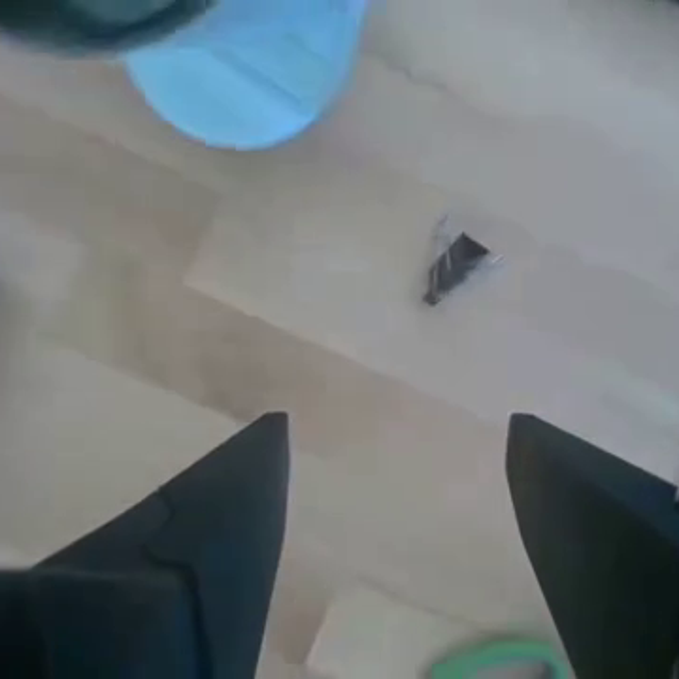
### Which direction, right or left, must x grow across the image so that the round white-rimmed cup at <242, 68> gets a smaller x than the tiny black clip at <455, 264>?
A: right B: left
A: right

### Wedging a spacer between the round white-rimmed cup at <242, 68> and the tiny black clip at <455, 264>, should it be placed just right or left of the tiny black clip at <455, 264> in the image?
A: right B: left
B: left

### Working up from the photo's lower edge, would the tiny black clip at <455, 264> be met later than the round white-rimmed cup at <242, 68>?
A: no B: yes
A: no

